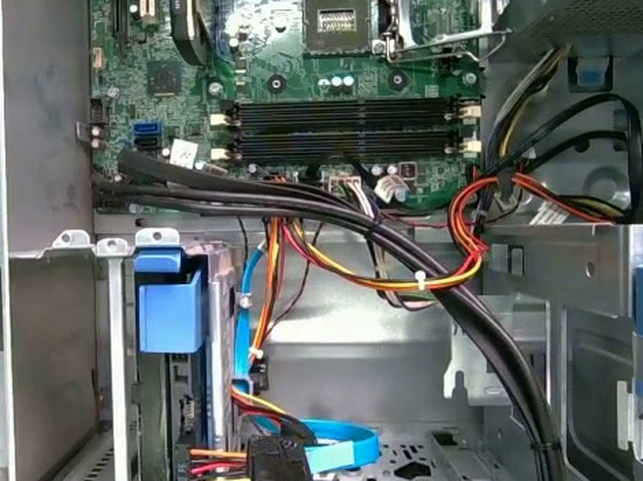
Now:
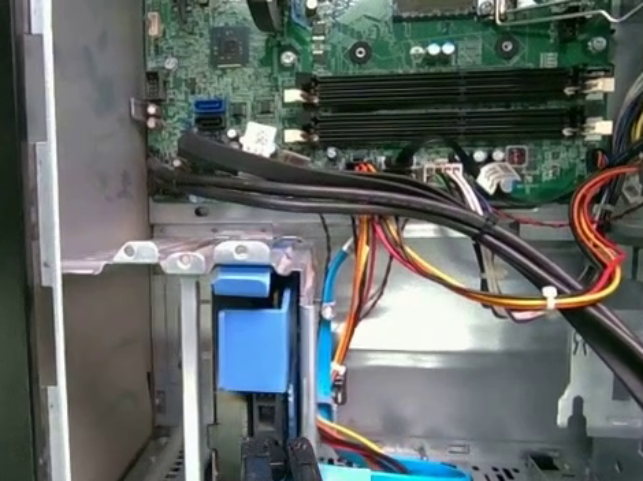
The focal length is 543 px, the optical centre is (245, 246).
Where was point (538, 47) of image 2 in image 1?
[423, 80]
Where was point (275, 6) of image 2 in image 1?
[198, 43]
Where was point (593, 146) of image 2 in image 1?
[470, 163]
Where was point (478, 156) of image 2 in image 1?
[375, 171]
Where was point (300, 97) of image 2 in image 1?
[224, 121]
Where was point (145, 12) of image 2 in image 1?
[91, 48]
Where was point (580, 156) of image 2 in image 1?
[461, 171]
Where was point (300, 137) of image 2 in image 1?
[224, 155]
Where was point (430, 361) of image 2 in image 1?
[344, 352]
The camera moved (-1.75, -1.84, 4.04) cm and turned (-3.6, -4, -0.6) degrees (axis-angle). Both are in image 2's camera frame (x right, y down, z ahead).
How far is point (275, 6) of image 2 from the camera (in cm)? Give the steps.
Same point in image 1: (198, 43)
Lens distortion: small
Corrected for the turn = (198, 43) rotated by (3.6, 4, 0.6) degrees = (238, 4)
Shift in x = 238 - 275 = -37 px
Pixels from centre = 238 - 245 = -7 px
Depth = (focal length * move right - pixels from centre * move ahead) / shift = (543 * (-1.75) - (-7) * 4.04) / (-37) = (-950.25 - (-28.28)) / (-37) = -921.97 / (-37) = 24.9 cm
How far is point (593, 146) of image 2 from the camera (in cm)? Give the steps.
Same point in image 1: (470, 163)
Lens distortion: small
Corrected for the turn = (470, 163) rotated by (3.6, 4, 0.6) degrees = (520, 127)
Shift in x = 520 - 593 = -73 px
Pixels from centre = 520 - 245 = 275 px
Depth = (focal length * move right - pixels from centre * move ahead) / shift = (543 * (-1.75) - 275 * 4.04) / (-73) = (-950.25 - 1111) / (-73) = -2061.25 / (-73) = 28.2 cm
